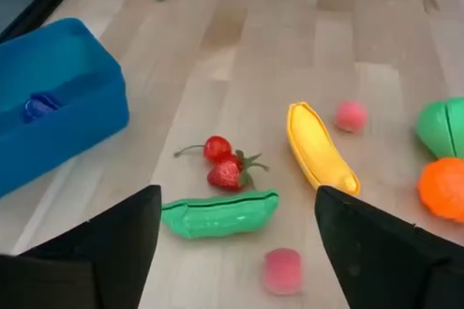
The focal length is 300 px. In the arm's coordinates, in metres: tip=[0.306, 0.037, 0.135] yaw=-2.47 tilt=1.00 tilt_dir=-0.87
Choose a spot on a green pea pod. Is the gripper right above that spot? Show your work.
Green pea pod: pixel (218, 213)
Spot straight below the gripper: (227, 289)
Offset right in the image: about -0.006 m
Offset up in the image: about 0.047 m
Image right, in the arm's axes = (cos(yaw), sin(yaw)) = (cos(-2.47), sin(-2.47)) = (-0.783, -0.622)
Image up, in the arm's axes = (-sin(yaw), cos(yaw)) = (0.622, -0.783)
Move = offset right * image right + offset up * image up = -0.006 * (-0.783, -0.622) + 0.047 * (0.622, -0.783) = (0.034, -0.033) m
Goal = tip + move = (0.306, 0.037) + (0.034, -0.033) = (0.340, 0.004) m
Distance to move = sqrt(0.034^2 + (-0.033)^2) = 0.047 m
Lined up (within 0.02 m)? 0.047 >= 0.02, so no
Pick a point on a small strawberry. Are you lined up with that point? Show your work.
Small strawberry: pixel (228, 174)
Spot straight below the gripper: (227, 289)
Offset right in the image: about 0.002 m
Offset up in the image: about 0.081 m
Image right, in the arm's axes = (cos(yaw), sin(yaw)) = (cos(-2.47), sin(-2.47)) = (-0.783, -0.622)
Image up, in the arm's axes = (-sin(yaw), cos(yaw)) = (0.622, -0.783)
Move = offset right * image right + offset up * image up = 0.002 * (-0.783, -0.622) + 0.081 * (0.622, -0.783) = (0.049, -0.065) m
Goal = tip + move = (0.306, 0.037) + (0.049, -0.065) = (0.355, -0.028) m
Distance to move = sqrt(0.049^2 + (-0.065)^2) = 0.081 m
Lined up (within 0.02 m)? 0.081 >= 0.02, so no
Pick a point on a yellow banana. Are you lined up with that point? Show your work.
Yellow banana: pixel (321, 152)
Spot straight below the gripper: (227, 289)
Offset right in the image: about 0.079 m
Offset up in the image: about 0.096 m
Image right, in the arm's axes = (cos(yaw), sin(yaw)) = (cos(-2.47), sin(-2.47)) = (-0.783, -0.622)
Image up, in the arm's axes = (-sin(yaw), cos(yaw)) = (0.622, -0.783)
Move = offset right * image right + offset up * image up = 0.079 * (-0.783, -0.622) + 0.096 * (0.622, -0.783) = (-0.002, -0.124) m
Goal = tip + move = (0.306, 0.037) + (-0.002, -0.124) = (0.304, -0.087) m
Distance to move = sqrt((-0.002)^2 + (-0.124)^2) = 0.124 m
Lined up (within 0.02 m)? 0.124 >= 0.02, so no
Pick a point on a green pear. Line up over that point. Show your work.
Green pear: pixel (453, 125)
Spot straight below the gripper: (227, 289)
Offset right in the image: about 0.187 m
Offset up in the image: about 0.113 m
Image right, in the arm's axes = (cos(yaw), sin(yaw)) = (cos(-2.47), sin(-2.47)) = (-0.783, -0.622)
Image up, in the arm's axes = (-sin(yaw), cos(yaw)) = (0.622, -0.783)
Move = offset right * image right + offset up * image up = 0.187 * (-0.783, -0.622) + 0.113 * (0.622, -0.783) = (-0.076, -0.205) m
Goal = tip + move = (0.306, 0.037) + (-0.076, -0.205) = (0.230, -0.168) m
Distance to move = sqrt((-0.076)^2 + (-0.205)^2) = 0.219 m
Lined up before moving (within 0.02 m)? 0.219 >= 0.02, so no
